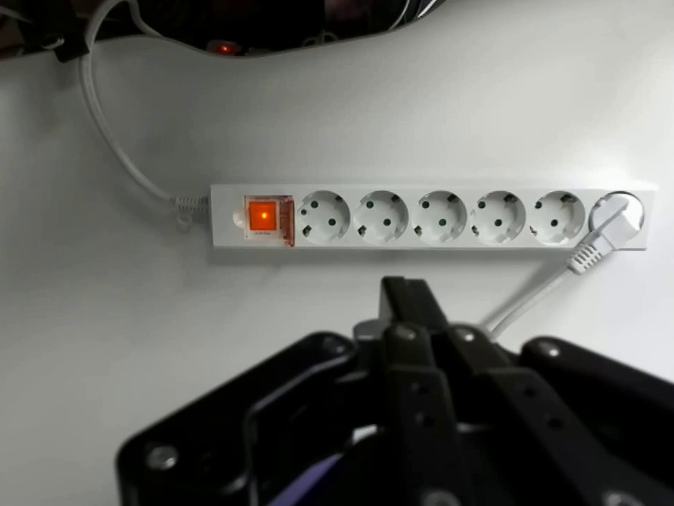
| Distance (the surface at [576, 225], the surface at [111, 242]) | 0.37 meters |
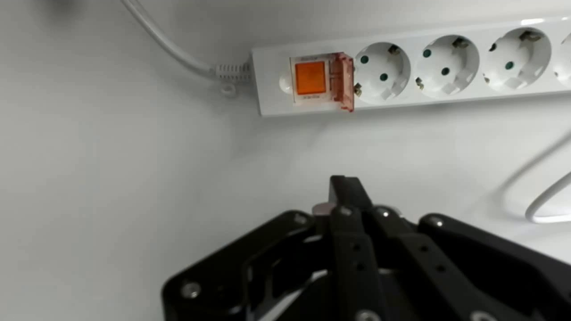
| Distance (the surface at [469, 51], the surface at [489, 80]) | 0.03 meters |
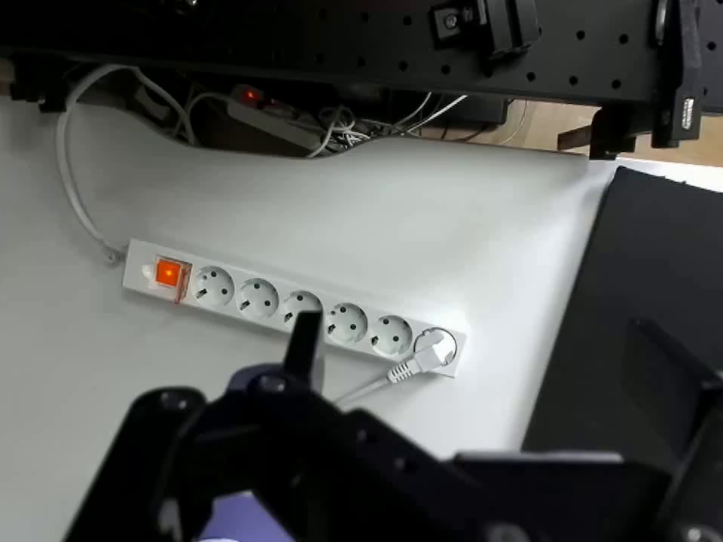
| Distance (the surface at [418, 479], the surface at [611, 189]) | 0.49 meters |
